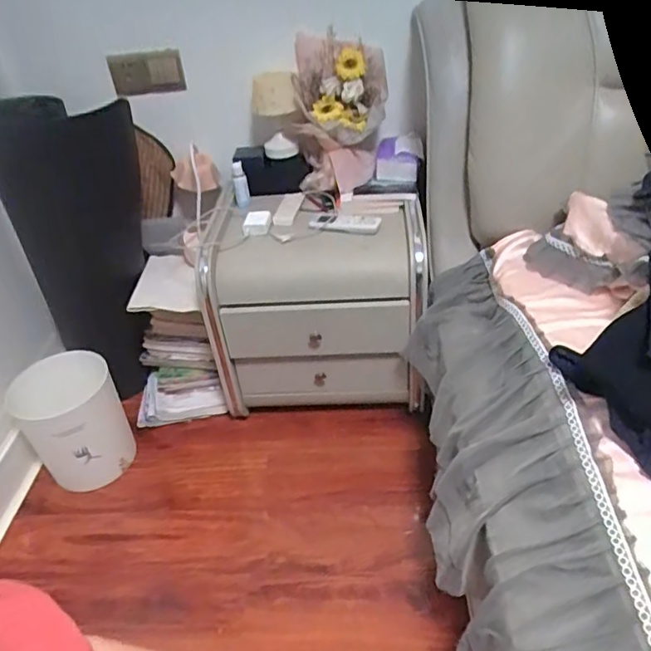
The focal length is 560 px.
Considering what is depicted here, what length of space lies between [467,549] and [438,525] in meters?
0.08

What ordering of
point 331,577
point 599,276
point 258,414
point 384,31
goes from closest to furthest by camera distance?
point 599,276 → point 331,577 → point 384,31 → point 258,414

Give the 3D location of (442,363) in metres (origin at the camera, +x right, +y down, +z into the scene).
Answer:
(0.222, 0.071, 1.052)

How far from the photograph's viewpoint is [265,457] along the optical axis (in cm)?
128.7

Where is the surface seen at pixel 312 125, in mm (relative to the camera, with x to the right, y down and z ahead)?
(-28, -439, 1224)

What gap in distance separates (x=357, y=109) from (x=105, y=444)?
0.92m

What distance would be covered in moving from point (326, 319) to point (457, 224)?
0.33 metres

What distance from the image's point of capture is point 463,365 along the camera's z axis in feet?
3.20

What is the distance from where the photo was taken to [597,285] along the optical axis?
0.92 m

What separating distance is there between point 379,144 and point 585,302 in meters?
0.61

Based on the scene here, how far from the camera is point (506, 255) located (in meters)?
1.05

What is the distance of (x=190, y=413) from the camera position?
4.532 ft

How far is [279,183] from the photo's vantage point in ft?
4.27

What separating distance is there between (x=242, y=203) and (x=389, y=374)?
1.735 feet

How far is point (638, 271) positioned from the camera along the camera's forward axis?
33.70 inches

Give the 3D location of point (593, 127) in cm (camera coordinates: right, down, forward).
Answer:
(49.4, -36.5, 102.7)

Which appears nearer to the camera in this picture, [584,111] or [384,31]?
[584,111]

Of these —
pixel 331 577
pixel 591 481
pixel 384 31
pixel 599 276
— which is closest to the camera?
pixel 591 481

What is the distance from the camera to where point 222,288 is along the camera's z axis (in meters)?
1.13

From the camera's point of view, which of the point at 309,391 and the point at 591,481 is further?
the point at 309,391

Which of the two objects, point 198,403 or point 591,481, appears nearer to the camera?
point 591,481

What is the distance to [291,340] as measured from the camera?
117.3cm

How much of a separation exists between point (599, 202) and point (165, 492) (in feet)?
3.46
